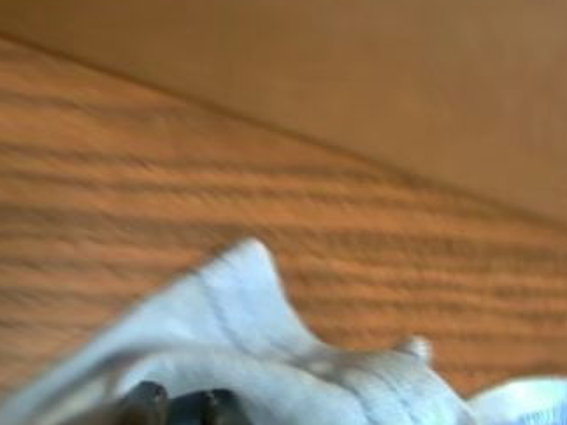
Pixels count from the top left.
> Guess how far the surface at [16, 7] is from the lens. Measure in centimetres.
Around 10.5 centimetres.
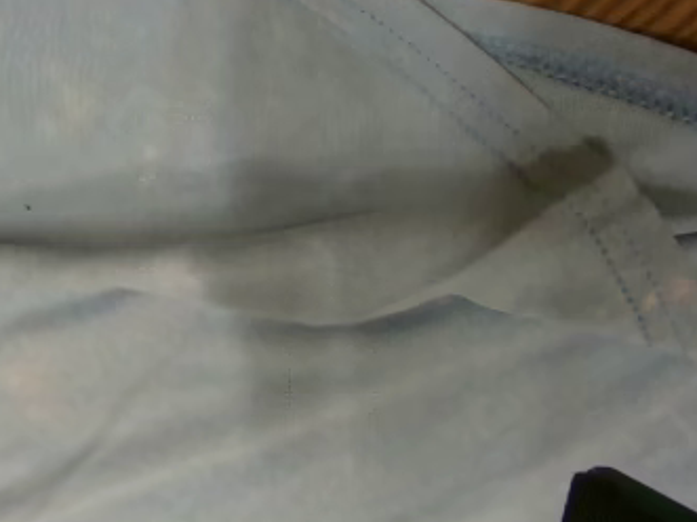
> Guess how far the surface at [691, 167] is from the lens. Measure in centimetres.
Around 17.1 centimetres.
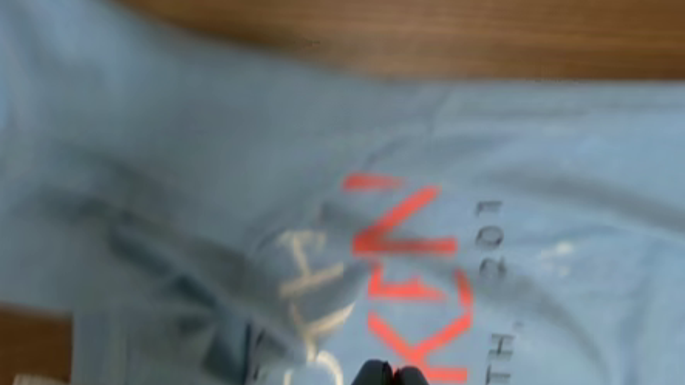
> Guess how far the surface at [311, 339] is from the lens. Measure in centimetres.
Around 25.0 centimetres.
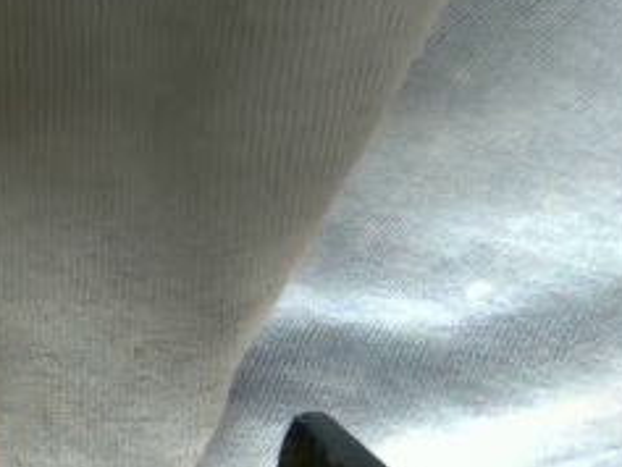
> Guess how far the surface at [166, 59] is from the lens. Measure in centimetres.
Around 8.1 centimetres.
